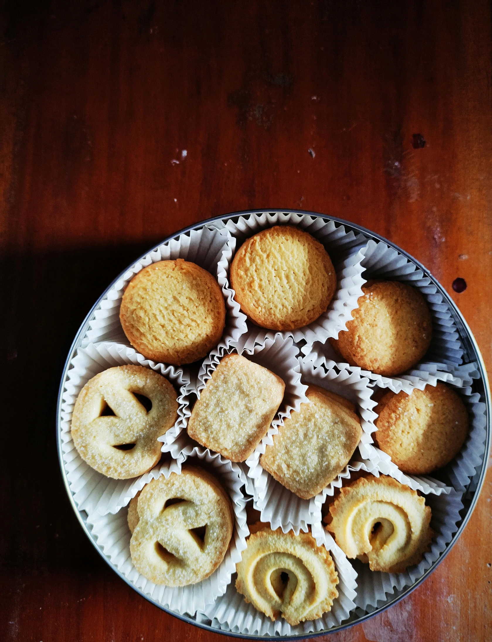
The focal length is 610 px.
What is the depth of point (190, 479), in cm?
26.7
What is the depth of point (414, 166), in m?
0.29
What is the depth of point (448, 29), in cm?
29.7
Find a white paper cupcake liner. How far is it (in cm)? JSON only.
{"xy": [77, 377], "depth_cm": 26.9}
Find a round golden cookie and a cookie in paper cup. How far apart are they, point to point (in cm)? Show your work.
Round golden cookie: at (181, 527), depth: about 26.4 cm
Cookie in paper cup: at (278, 494), depth: about 27.9 cm
Difference across the image: about 4.4 cm
Depth difference = 27.9 - 26.4 = 1.5 cm
Distance = sqrt(difference across the image^2 + depth difference^2) = sqrt(4.4^2 + 1.5^2) = 4.6 cm
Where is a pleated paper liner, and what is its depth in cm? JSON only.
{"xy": [121, 536], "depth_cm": 27.7}
